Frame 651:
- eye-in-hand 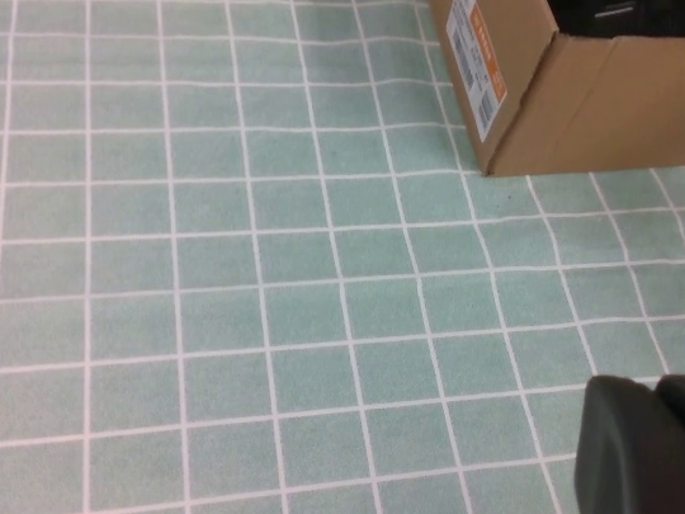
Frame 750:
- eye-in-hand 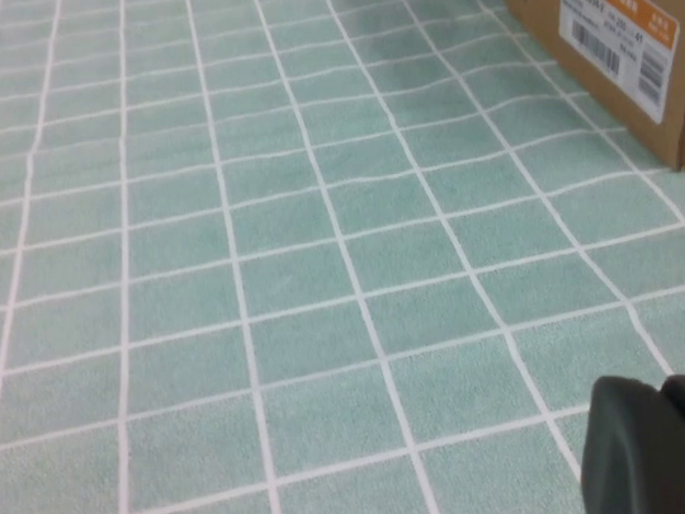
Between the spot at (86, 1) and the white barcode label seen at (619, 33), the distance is 0.390 m.
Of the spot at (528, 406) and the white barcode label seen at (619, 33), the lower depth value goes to the spot at (528, 406).
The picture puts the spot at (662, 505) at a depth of 0.078 m.
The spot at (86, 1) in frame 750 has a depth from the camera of 0.572 m.
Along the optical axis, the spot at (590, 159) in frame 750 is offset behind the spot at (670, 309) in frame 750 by 0.076 m.
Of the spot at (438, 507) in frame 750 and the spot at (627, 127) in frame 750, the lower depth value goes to the spot at (438, 507) in frame 750.
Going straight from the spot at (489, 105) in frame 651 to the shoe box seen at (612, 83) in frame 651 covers 0.075 m.
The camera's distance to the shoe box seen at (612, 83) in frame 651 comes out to 0.431 m.
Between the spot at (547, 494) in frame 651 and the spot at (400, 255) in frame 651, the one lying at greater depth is the spot at (400, 255) in frame 651.
